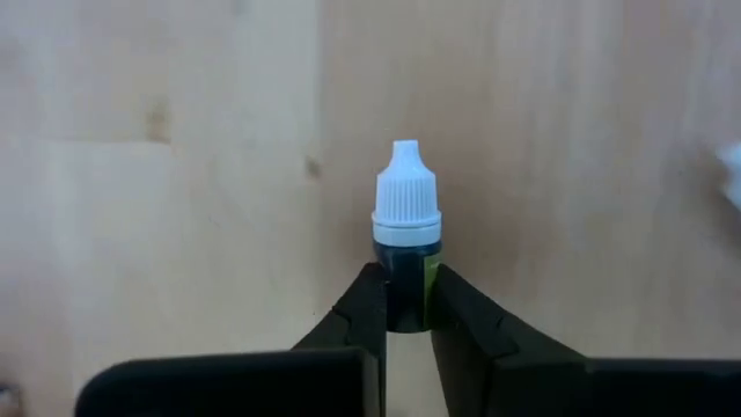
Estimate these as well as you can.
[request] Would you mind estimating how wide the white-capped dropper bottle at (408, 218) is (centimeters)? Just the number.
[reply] 1.6
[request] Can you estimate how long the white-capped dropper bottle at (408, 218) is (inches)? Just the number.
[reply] 1.9
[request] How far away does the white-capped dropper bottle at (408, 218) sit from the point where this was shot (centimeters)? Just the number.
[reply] 8.9
